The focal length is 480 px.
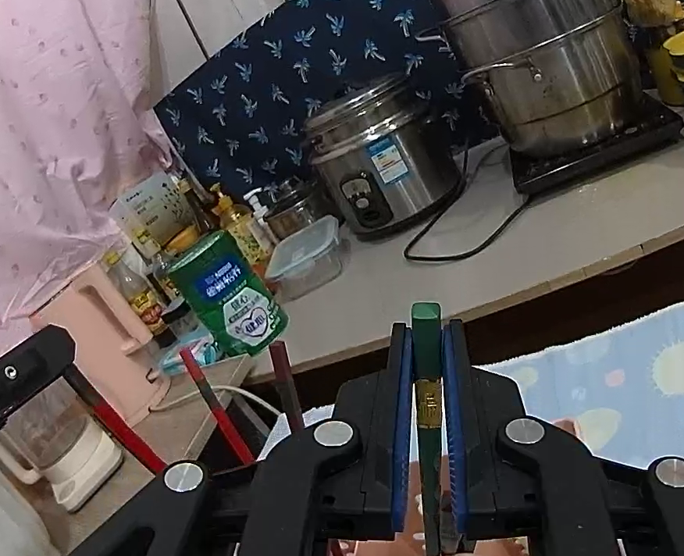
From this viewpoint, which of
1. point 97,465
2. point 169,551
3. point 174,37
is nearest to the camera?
point 169,551

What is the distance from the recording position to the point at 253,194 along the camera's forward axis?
1207mm

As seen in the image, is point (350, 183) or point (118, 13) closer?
point (350, 183)

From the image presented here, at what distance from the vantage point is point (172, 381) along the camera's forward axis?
0.787 meters

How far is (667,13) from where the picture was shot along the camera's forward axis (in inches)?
22.37

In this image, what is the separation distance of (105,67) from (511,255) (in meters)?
1.039

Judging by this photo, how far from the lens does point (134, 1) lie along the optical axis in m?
1.077

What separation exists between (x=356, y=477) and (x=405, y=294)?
598 mm

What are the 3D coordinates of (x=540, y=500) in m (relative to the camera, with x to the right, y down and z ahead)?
(0.027, 0.034, 0.062)

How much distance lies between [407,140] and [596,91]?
1.105ft

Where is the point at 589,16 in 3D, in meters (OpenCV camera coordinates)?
(0.332, -0.360, 0.533)

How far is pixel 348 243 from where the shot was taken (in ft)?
3.251

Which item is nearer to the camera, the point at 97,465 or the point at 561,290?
the point at 561,290

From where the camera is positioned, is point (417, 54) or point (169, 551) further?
point (417, 54)

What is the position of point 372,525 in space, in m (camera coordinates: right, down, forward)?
(0.003, 0.040, 0.070)

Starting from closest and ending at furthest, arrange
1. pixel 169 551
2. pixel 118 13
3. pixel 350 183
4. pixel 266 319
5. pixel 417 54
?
pixel 169 551 < pixel 266 319 < pixel 350 183 < pixel 417 54 < pixel 118 13

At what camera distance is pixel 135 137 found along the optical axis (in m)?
1.139

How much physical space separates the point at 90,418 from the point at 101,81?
78.1cm

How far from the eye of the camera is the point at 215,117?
3.893 ft

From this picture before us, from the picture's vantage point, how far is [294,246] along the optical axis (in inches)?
36.66

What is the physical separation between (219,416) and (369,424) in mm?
205

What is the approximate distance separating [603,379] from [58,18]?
4.170 feet

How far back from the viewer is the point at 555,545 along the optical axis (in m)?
0.051
